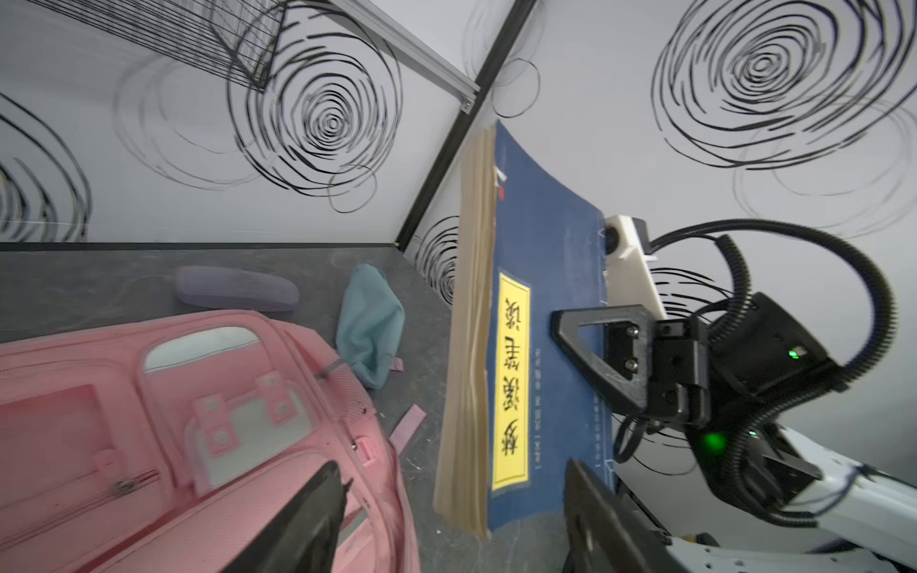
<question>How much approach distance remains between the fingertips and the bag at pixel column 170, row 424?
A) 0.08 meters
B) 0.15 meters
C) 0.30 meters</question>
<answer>B</answer>
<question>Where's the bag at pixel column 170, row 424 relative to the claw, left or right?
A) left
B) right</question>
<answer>A</answer>
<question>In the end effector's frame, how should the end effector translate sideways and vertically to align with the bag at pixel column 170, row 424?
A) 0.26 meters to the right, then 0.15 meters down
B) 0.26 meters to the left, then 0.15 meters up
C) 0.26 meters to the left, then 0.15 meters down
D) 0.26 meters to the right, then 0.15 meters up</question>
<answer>C</answer>
